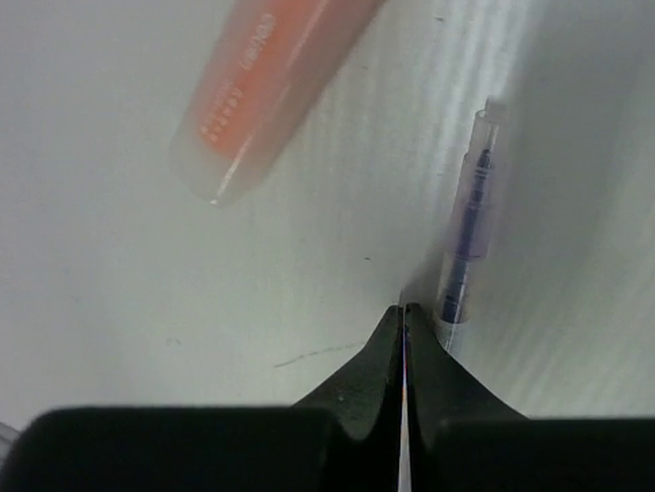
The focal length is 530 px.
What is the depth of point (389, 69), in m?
0.116
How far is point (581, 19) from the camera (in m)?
0.098
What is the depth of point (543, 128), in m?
0.111
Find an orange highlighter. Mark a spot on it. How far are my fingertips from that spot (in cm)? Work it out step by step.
Where the fingertips would meet: pixel (400, 316), depth ≈ 14.9 cm
Orange highlighter: pixel (284, 50), depth ≈ 11.0 cm
Forward = object depth - fingertip depth = 11.0 - 14.9 = -3.9 cm
Right of the fingertips ≈ -2.4 cm
Down from the fingertips ≈ -6.0 cm
Total distance = sqrt(forward^2 + right^2 + down^2) = sqrt((-3.9)^2 + (-2.4)^2 + (-6.0)^2) = 7.5 cm
